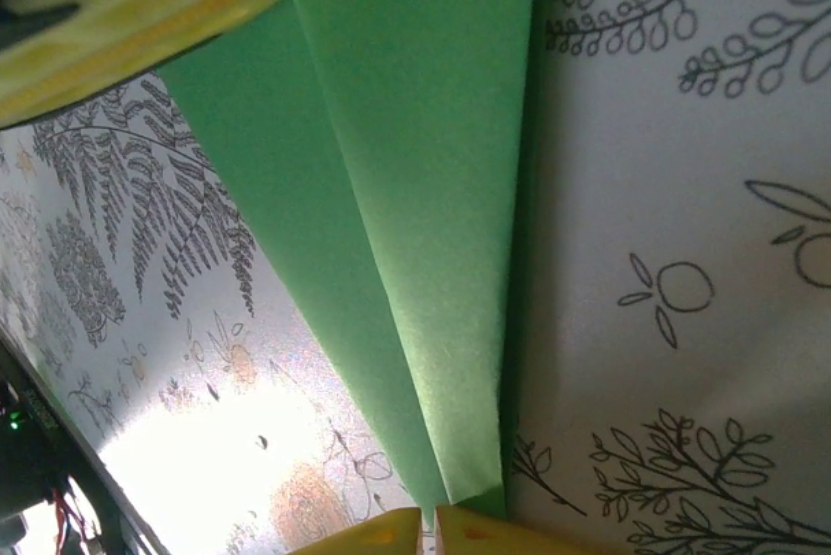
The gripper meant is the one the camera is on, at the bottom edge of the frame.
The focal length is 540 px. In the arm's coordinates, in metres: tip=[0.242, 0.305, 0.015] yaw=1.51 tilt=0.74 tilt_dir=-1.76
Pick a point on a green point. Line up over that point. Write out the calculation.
Green point: pixel (405, 206)
Spot straight below the gripper: (448, 517)
Offset right in the picture: about -0.002 m
Offset up in the picture: about 0.056 m
Picture right, in the arm's axes = (cos(yaw), sin(yaw)) = (cos(1.51), sin(1.51)) = (0.061, 0.998)
Picture up, in the arm's axes = (-sin(yaw), cos(yaw)) = (-0.998, 0.061)
Move = offset right * picture right + offset up * picture up = -0.002 * (0.061, 0.998) + 0.056 * (-0.998, 0.061) = (-0.056, 0.001) m
Target = tip + move = (0.242, 0.305) + (-0.056, 0.001) = (0.186, 0.306) m
Length of the move = sqrt((-0.056)^2 + 0.001^2) = 0.056 m
Lined up before moving (within 0.02 m)? 0.056 >= 0.02, so no
